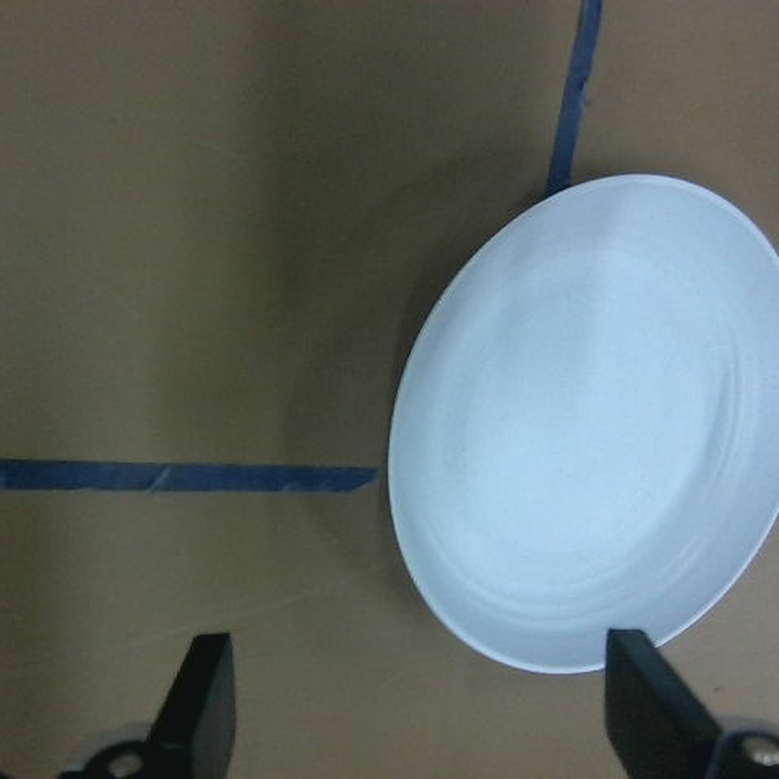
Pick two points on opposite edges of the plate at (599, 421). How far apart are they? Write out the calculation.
Real size ≈ 20.6 cm
Edge pixels: (510, 665), (686, 181)
Size in the image = √((686 − 510)² + (665 − 181)²) = 515 px
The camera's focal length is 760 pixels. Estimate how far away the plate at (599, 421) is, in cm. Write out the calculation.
Distance from the camera = focal length × real size / size in the image = 760 × 20.6 / 515 = 30.4 cm
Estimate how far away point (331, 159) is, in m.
0.26
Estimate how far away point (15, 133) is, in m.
0.22
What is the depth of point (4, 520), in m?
0.25
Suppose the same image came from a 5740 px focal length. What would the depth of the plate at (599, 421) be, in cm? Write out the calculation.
Distance from the camera = focal length × real size / size in the image = 5740 × 20.6 / 515 = 229.6 cm
